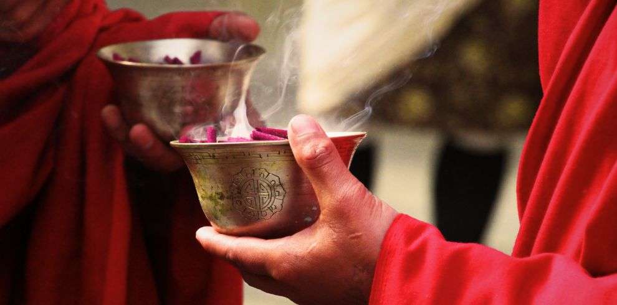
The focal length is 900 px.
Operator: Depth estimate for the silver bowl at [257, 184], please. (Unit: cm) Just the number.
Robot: 54.9
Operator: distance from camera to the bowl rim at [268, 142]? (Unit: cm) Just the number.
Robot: 53.6
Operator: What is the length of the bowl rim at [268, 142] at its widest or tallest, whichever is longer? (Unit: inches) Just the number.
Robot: 4.7
